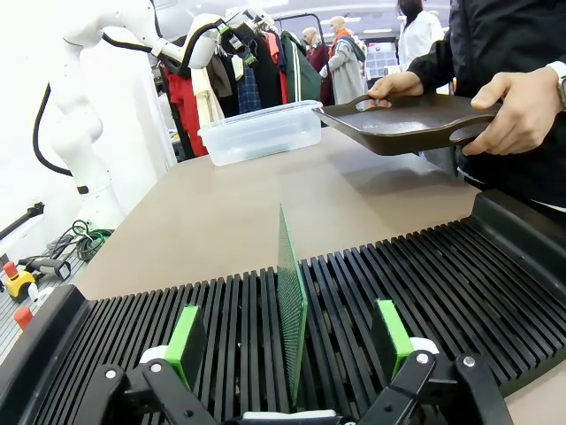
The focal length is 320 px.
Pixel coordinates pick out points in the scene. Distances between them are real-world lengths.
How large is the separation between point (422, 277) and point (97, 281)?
0.390 meters

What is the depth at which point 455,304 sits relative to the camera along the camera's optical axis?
196 mm

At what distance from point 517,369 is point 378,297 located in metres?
0.116

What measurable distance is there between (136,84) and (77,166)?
1.251 meters

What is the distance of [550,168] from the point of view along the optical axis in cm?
34.6

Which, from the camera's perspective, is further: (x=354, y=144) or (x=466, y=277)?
(x=354, y=144)

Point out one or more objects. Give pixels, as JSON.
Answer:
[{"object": "PCB", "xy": [291, 293]}]

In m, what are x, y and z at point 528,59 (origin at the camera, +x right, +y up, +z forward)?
(0.358, 0.233, 0.326)

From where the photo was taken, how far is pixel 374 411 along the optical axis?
0.073 meters

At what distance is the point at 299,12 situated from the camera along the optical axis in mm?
5334

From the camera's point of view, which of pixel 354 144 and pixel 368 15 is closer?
pixel 354 144

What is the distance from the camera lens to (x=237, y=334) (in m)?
0.223

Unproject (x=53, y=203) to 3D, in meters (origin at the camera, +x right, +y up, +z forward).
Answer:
(-1.173, 0.083, 1.332)

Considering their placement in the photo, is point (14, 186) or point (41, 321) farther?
point (14, 186)

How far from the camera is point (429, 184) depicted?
0.438m

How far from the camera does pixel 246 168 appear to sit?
0.737m

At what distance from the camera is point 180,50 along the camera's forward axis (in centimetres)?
81.7

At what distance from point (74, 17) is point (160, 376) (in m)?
0.978
